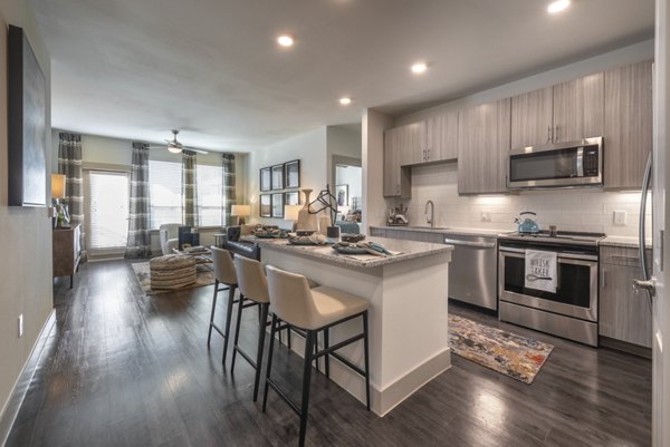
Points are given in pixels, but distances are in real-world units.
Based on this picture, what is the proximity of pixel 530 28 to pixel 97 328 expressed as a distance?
4.94m

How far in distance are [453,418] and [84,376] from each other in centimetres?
257

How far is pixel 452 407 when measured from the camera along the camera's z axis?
1.77 meters

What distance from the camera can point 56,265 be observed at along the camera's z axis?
411 centimetres

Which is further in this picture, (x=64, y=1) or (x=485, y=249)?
(x=485, y=249)

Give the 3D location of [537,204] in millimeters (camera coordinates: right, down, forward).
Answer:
(2359, -221, 3305)

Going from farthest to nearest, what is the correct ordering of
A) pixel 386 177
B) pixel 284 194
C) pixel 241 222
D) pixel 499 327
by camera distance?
pixel 241 222 → pixel 284 194 → pixel 386 177 → pixel 499 327

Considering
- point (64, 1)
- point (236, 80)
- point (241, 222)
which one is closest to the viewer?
point (64, 1)

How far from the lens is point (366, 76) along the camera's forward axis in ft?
11.0

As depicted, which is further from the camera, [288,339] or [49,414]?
[288,339]

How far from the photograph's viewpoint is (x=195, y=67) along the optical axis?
3.16 m

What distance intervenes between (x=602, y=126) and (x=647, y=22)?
821 mm

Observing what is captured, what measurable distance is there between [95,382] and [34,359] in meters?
0.58

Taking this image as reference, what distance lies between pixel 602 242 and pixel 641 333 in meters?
0.76

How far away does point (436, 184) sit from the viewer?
14.1 ft

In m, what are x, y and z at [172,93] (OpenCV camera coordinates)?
(-2.21, -1.78, 3.86)

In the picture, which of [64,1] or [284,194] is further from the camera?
[284,194]

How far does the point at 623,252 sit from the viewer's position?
7.68 ft

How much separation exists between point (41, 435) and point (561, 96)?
4.78m

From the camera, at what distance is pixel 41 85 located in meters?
2.28

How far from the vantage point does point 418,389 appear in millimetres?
1935

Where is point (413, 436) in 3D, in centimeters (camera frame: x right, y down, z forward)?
(43, 116, 154)

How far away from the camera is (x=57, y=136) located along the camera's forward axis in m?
5.99
